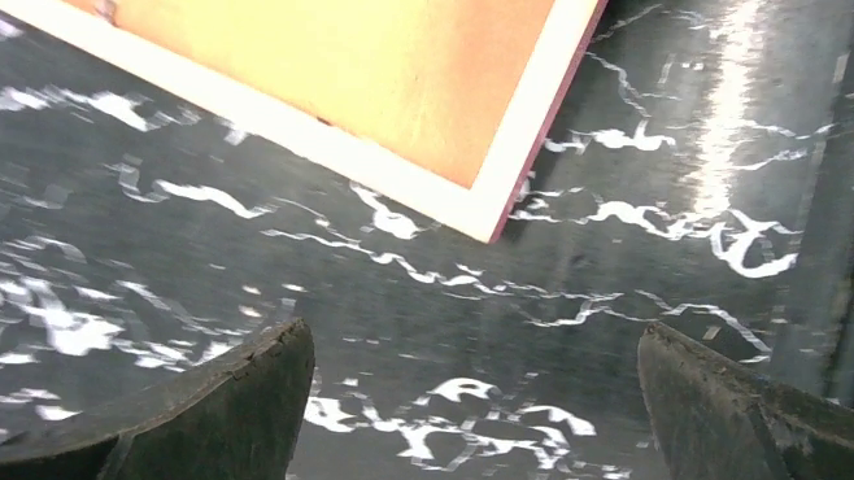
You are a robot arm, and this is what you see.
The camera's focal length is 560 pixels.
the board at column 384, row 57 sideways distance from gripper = Left 4.1 cm
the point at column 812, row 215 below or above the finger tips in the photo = Above
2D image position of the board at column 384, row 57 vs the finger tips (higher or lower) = Higher
